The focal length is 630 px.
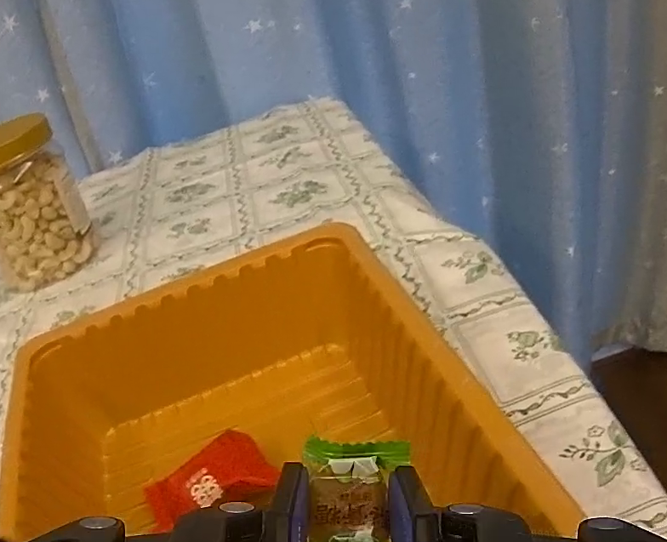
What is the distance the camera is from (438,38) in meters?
0.871

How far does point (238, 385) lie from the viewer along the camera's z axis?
1.227 ft

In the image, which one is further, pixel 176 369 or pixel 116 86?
pixel 116 86

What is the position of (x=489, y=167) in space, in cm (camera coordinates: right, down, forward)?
(24.8, -16.9, 99.4)

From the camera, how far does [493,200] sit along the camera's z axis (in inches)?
40.40

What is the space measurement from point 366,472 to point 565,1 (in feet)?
2.667

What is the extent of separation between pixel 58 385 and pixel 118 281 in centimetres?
17.5

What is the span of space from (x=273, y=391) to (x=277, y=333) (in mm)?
35

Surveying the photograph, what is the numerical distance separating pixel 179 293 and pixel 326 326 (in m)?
0.089

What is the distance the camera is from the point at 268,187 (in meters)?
0.590

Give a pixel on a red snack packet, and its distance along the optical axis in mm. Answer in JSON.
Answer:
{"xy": [213, 482], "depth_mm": 280}

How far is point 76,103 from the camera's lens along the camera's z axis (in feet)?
2.475

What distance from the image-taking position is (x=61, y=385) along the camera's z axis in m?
0.343

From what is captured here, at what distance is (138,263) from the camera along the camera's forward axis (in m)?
0.524

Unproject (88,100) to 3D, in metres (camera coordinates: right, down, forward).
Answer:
(-0.313, -0.223, 0.759)

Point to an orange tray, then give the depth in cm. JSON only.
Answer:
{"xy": [419, 326], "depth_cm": 28.3}

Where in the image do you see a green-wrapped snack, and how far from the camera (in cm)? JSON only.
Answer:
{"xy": [350, 489], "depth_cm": 12.7}

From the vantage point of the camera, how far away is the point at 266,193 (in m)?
0.577

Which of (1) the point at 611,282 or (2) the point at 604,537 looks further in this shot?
(1) the point at 611,282

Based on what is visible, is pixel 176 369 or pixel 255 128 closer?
pixel 176 369
